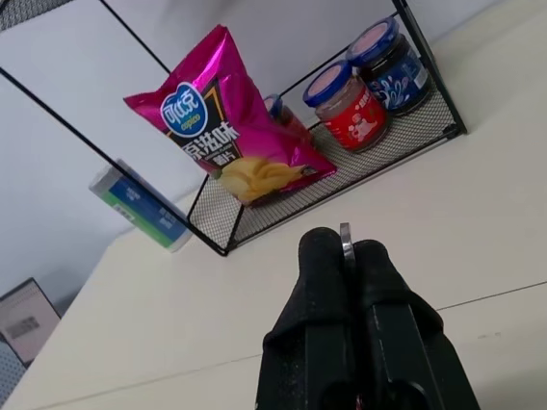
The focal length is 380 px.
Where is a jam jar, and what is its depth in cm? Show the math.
Location: (341, 98)
Opposite edges: (319, 73), (376, 141)
Apparent size = √((376 - 319)² + (141 - 73)²) = 89 px
Real size ≈ 9.3 cm
Depth = focal length × real size / apparent size = 380 × 9.3 / 89 = 39.7 cm
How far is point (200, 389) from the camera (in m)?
0.320
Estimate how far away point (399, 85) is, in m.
0.374
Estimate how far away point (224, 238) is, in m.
0.490
